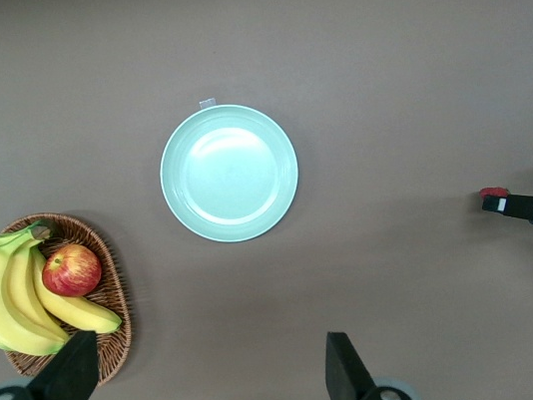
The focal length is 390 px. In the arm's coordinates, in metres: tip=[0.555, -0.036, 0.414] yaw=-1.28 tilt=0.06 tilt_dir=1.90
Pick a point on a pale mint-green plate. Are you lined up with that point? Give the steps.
Pale mint-green plate: at (229, 162)
Where the gripper would land: (249, 210)
Offset right in the picture ~ -0.028 m
Offset up in the picture ~ 0.072 m
Picture right, in the arm's axes = (cos(yaw), sin(yaw)) = (cos(-1.28), sin(-1.28)) = (0.287, -0.958)
Picture up, in the arm's axes = (-sin(yaw), cos(yaw)) = (0.958, 0.287)
Move = offset right * picture right + offset up * picture up = -0.028 * (0.287, -0.958) + 0.072 * (0.958, 0.287) = (0.061, 0.047) m
Target = tip + move = (0.555, -0.036) + (0.061, 0.047) = (0.616, 0.011) m
Length of the move = sqrt(0.061**2 + 0.047**2) = 0.077 m
Lined up (within 0.02 m)? 0.077 >= 0.02, so no
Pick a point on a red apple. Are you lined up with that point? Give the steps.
Red apple: at (71, 273)
Where the gripper would land: (249, 210)
Offset right in the picture ~ -0.243 m
Offset up in the picture ~ -0.076 m
Picture right, in the arm's axes = (cos(yaw), sin(yaw)) = (cos(-1.28), sin(-1.28)) = (0.287, -0.958)
Picture up, in the arm's axes = (-sin(yaw), cos(yaw)) = (0.958, 0.287)
Move = offset right * picture right + offset up * picture up = -0.243 * (0.287, -0.958) + (-0.076) * (0.958, 0.287) = (-0.143, 0.211) m
Target = tip + move = (0.555, -0.036) + (-0.143, 0.211) = (0.412, 0.175) m
Length of the move = sqrt((-0.143)**2 + 0.211**2) = 0.255 m
Lined up (within 0.02 m)? 0.255 >= 0.02, so no
